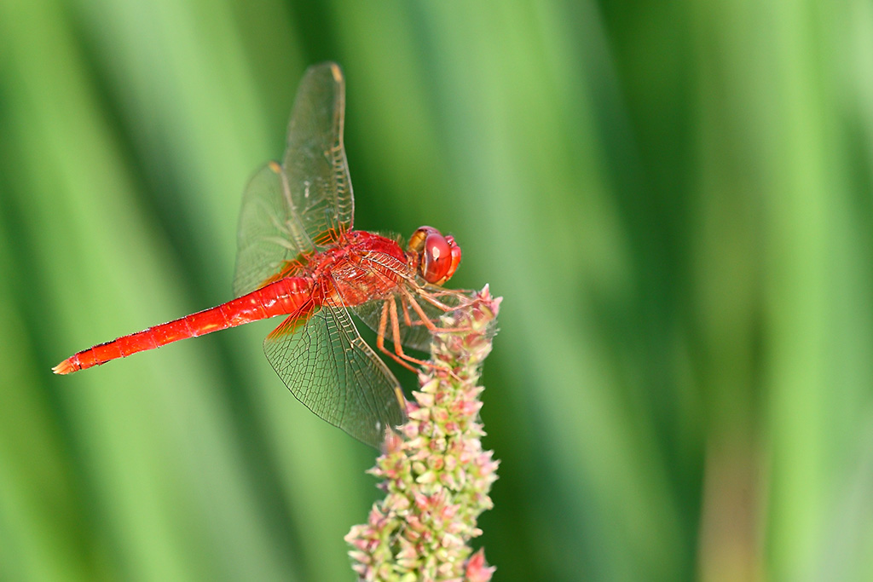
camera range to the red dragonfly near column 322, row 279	3.5 inches.
